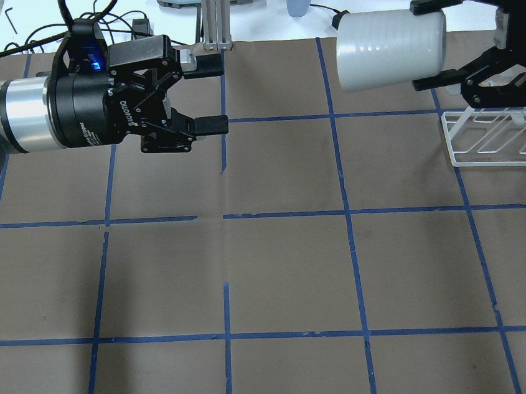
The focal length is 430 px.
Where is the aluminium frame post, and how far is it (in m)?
(216, 17), 0.978 m
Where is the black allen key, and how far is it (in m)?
(6, 12), 1.290 m
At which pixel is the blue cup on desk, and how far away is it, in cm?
(297, 9), 118.9 cm
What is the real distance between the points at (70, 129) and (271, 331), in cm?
51.5
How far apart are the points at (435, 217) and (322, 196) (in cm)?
22.3
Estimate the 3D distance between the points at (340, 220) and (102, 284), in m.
0.484
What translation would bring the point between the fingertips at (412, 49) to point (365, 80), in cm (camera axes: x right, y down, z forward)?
-3.9, 2.5, 0.9
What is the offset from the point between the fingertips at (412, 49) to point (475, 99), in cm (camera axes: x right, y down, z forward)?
5.8, 4.5, 0.2
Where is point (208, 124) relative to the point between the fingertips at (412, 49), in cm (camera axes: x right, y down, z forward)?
-18.6, 4.4, 10.0
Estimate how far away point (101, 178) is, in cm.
94.1
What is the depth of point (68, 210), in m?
0.910
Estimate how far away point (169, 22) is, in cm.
122.9
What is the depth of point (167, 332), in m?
0.794
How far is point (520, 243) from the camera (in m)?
0.828
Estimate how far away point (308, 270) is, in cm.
83.0
